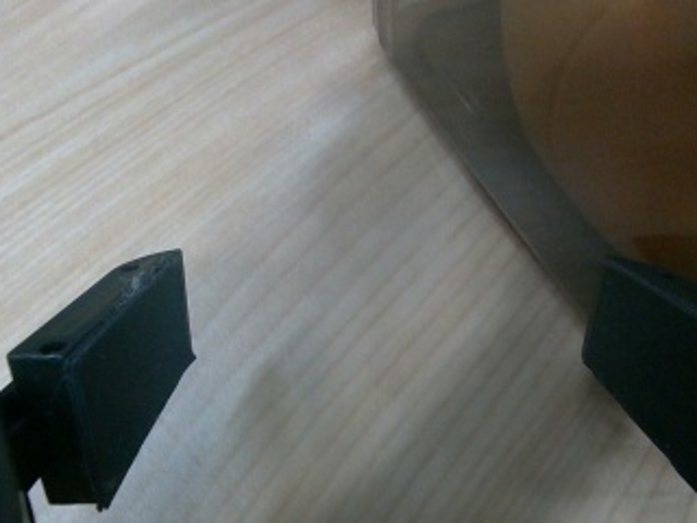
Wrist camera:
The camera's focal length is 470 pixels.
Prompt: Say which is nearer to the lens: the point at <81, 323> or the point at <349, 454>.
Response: the point at <81, 323>

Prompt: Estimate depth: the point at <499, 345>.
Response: about 126 mm

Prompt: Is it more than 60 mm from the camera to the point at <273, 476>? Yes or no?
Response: yes

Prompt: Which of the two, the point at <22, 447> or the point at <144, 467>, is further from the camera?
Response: the point at <144, 467>

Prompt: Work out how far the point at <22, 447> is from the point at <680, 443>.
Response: about 97 mm

